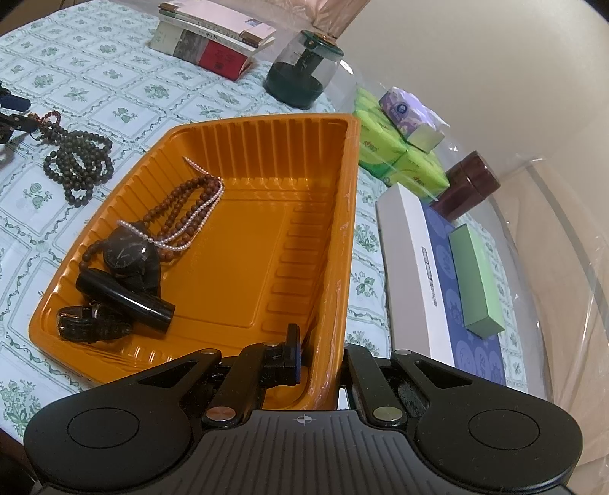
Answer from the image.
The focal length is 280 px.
**Estimate the distance that separates the point at (125,350) and the point at (496,367).
A) 88.2 centimetres
B) 151.9 centimetres
C) 51.2 centimetres
D) 29.7 centimetres**
C) 51.2 centimetres

**Give an estimate of the distance between the point at (179,74) and the point at (296,96).
A) 43.9 centimetres
B) 23.1 centimetres**
B) 23.1 centimetres

**Which is more close to camera, the point at (179,74) or the point at (296,96)?
A) the point at (179,74)
B) the point at (296,96)**
A) the point at (179,74)

**I want to know how far the point at (267,475) is from the camera.
A) 6.9 centimetres
B) 3.8 centimetres**
B) 3.8 centimetres

**Which is closer to the camera if you compare the point at (125,350) and the point at (430,162)?
A) the point at (125,350)
B) the point at (430,162)**
A) the point at (125,350)

**the depth at the point at (496,367)?
A) 18.8 centimetres
B) 9.4 centimetres
C) 4.7 centimetres
D) 37.6 centimetres**
D) 37.6 centimetres

**What's the distance to the point at (321,178) from the camera position?
A) 13.7 centimetres
B) 53.6 centimetres
C) 27.1 centimetres**
C) 27.1 centimetres

